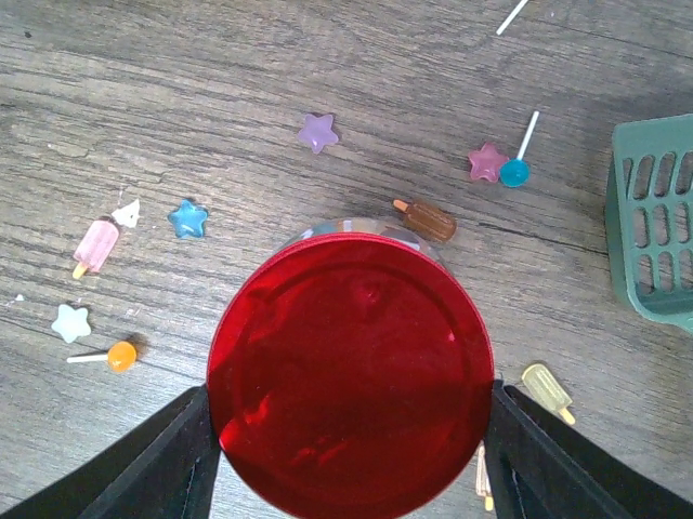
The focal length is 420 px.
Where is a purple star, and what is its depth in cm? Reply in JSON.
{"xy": [316, 134], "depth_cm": 22.7}
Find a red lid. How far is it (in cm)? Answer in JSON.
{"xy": [350, 370], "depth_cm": 8.9}
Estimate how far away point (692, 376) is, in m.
0.22
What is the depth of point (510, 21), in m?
0.22
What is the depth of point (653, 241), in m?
0.22
